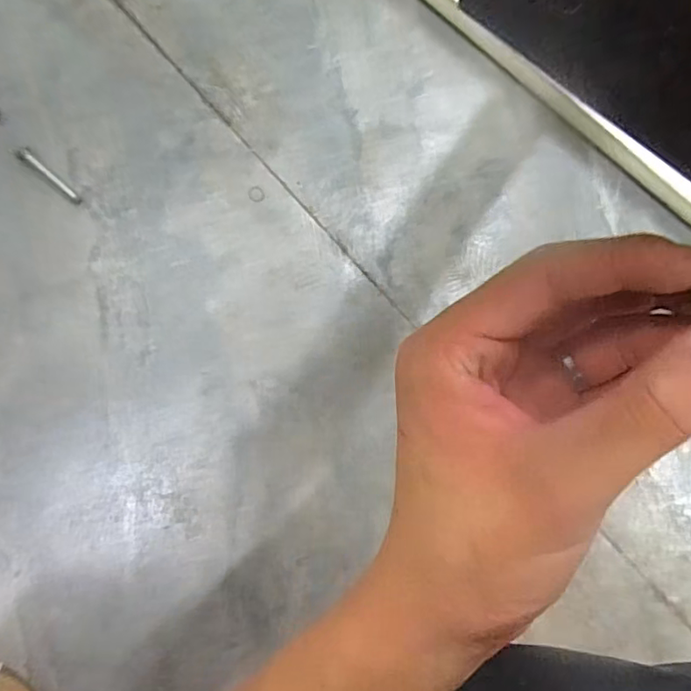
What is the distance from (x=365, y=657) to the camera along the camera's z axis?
14.8 centimetres

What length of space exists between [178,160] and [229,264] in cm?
10.0

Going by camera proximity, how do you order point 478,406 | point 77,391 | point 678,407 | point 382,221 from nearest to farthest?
point 678,407 < point 478,406 < point 77,391 < point 382,221

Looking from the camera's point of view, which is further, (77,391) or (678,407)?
(77,391)

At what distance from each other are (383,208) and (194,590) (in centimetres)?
37.9

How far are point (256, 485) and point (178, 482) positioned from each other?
0.215ft

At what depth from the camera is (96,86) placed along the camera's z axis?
1.707 ft

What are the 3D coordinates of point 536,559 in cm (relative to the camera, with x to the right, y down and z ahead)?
(4.7, 5.3, 13.2)

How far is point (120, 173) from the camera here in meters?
0.51

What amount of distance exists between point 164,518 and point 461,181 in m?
0.41

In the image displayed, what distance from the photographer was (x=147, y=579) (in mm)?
463

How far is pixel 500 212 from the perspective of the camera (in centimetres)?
54.8

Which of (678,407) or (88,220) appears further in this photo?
(88,220)

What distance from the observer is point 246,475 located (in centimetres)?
48.2

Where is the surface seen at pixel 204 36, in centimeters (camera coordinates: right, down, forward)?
(-12.3, -27.1, 53.5)

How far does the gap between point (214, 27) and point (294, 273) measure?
22.6 cm

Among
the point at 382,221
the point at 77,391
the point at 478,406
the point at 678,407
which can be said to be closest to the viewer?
the point at 678,407

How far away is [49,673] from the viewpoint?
17.57 inches

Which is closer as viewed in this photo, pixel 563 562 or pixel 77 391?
pixel 563 562

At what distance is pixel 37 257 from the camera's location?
493 millimetres

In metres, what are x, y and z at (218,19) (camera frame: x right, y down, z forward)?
(-0.110, -0.284, 0.534)

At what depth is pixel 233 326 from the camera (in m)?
0.50

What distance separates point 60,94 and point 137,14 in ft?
0.32
